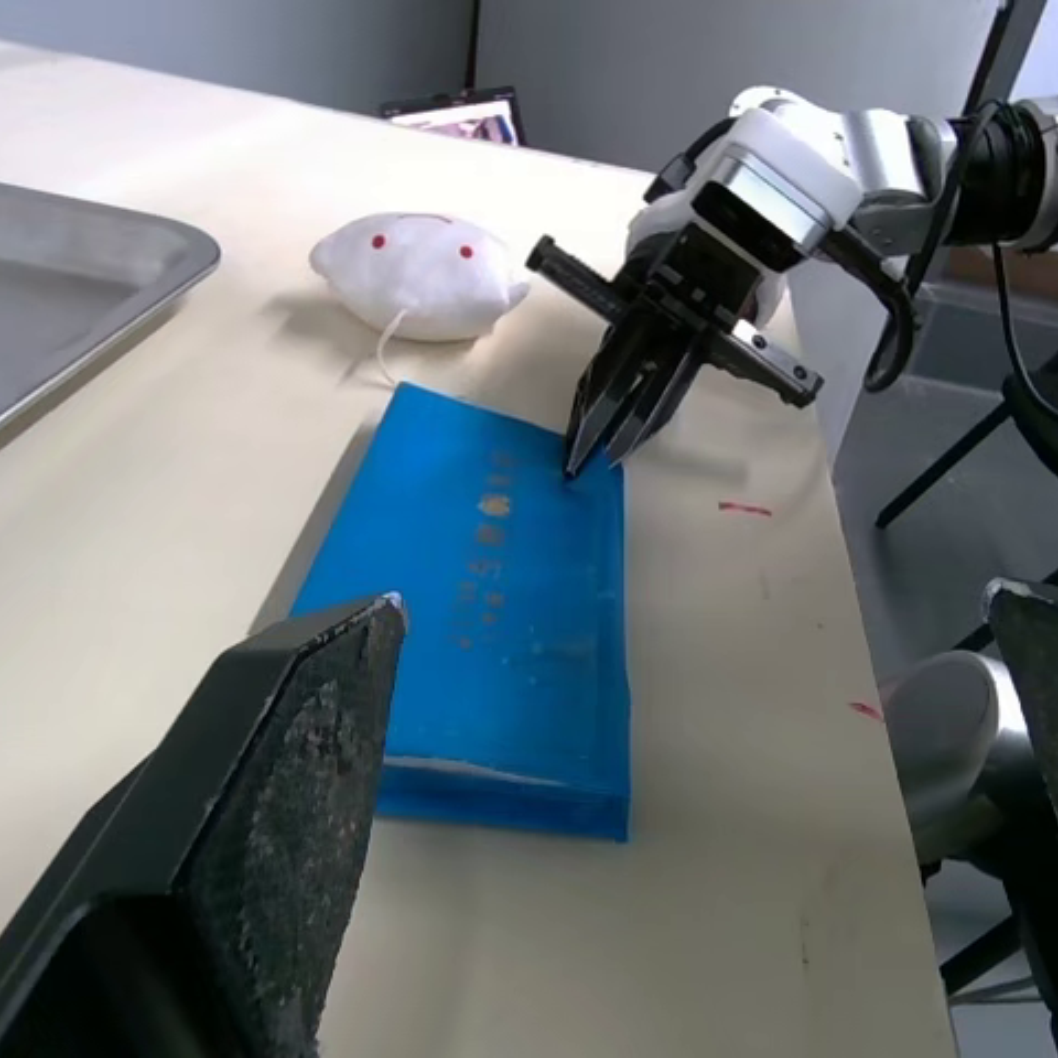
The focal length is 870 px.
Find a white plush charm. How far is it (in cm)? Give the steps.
Location: (426, 276)
Opposite edges: (327, 277), (523, 277)
Size in the image = 523 − 327 = 196 px
Actual size ≈ 8.2 cm
Distance = focal length × actual size ÷ size in the image = 870 × 8.2 ÷ 196 = 36.4 cm
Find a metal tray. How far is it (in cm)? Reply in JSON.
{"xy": [29, 281], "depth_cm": 36.5}
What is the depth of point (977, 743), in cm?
37.8
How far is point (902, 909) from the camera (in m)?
0.19
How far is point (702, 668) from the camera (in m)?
0.24
